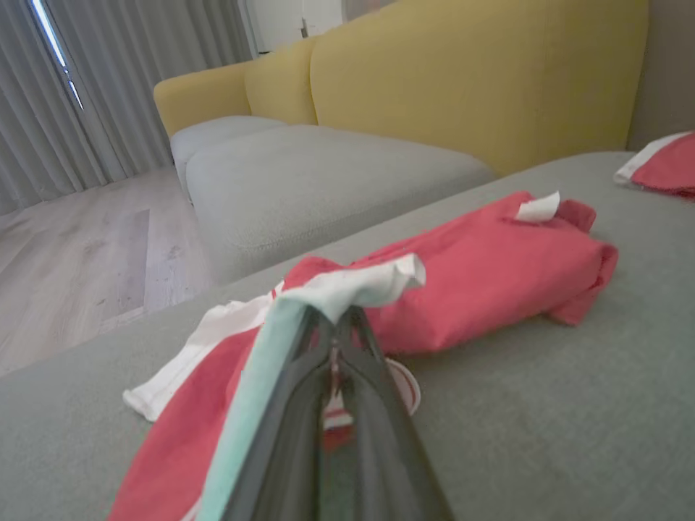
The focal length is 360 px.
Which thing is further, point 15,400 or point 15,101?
point 15,101

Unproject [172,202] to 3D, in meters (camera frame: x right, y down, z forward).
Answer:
(-1.039, -0.343, 2.068)

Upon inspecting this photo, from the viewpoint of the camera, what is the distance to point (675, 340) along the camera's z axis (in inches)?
8.17

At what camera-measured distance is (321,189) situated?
64.1 centimetres

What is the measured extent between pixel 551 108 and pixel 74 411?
79.9 centimetres

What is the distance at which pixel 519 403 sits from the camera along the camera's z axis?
18.7 cm

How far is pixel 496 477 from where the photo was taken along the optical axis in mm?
157

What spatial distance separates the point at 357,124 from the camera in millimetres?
1230

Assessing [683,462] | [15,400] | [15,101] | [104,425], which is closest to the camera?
[683,462]

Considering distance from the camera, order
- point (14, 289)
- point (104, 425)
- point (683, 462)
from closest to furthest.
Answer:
1. point (683, 462)
2. point (104, 425)
3. point (14, 289)

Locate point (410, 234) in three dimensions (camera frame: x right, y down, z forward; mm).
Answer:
(68, -27, 384)

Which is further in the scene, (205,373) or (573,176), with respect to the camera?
(573,176)

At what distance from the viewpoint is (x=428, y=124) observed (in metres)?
0.899

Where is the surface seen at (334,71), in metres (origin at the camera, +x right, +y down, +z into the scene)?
(-0.048, -0.673, 1.280)

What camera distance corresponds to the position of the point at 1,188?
268.6cm

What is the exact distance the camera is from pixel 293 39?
2.248m

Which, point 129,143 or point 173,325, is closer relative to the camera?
point 173,325

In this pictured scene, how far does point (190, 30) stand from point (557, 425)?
368.9 cm

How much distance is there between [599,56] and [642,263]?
0.560 metres

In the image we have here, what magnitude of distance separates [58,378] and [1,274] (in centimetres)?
188.8

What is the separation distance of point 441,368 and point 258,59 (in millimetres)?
2386

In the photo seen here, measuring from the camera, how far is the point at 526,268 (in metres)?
0.220

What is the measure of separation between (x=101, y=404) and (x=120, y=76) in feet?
11.397
